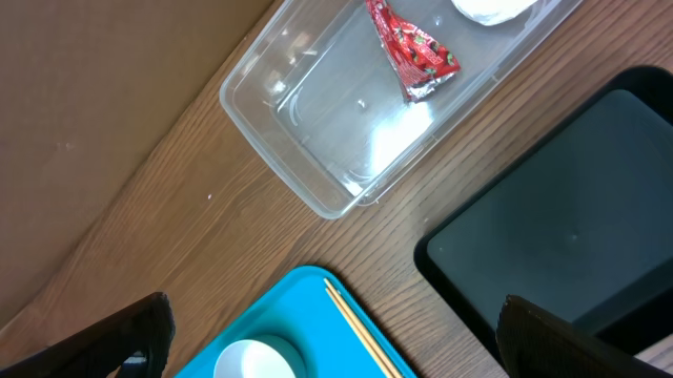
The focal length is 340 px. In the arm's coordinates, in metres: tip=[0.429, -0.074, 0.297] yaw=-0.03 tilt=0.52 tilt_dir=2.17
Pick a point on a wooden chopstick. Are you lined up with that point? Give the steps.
Wooden chopstick: at (372, 347)
Going straight down, the gripper lands at: (420, 214)
Error right in the image ≈ -0.052 m
Error up in the image ≈ -0.158 m
Image right, in the arm's axes = (cos(yaw), sin(yaw)) = (cos(-0.03), sin(-0.03)) = (1.000, -0.030)
Image up, in the arm's axes = (-sin(yaw), cos(yaw)) = (0.030, 1.000)
Move = error right × image right + error up × image up = -0.052 × (1.000, -0.030) + (-0.158) × (0.030, 1.000) = (-0.057, -0.156) m
Target = tip + move = (0.429, -0.074) + (-0.057, -0.156) = (0.372, -0.230) m
Distance to move = √((-0.057)² + (-0.156)²) = 0.166 m
Lined up (within 0.02 m)? 0.166 ≥ 0.02, so no
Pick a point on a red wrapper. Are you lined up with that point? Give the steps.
Red wrapper: at (424, 62)
Going straight down, the gripper lands at: (420, 214)
Error right in the image ≈ 0.003 m
Error up in the image ≈ 0.164 m
Image right, in the arm's axes = (cos(yaw), sin(yaw)) = (cos(-0.03), sin(-0.03)) = (1.000, -0.030)
Image up, in the arm's axes = (-sin(yaw), cos(yaw)) = (0.030, 1.000)
Move = error right × image right + error up × image up = 0.003 × (1.000, -0.030) + 0.164 × (0.030, 1.000) = (0.008, 0.164) m
Target = tip + move = (0.429, -0.074) + (0.008, 0.164) = (0.437, 0.090) m
Distance to move = √(0.008² + 0.164²) = 0.164 m
Lined up (within 0.02 m)? 0.164 ≥ 0.02, so no
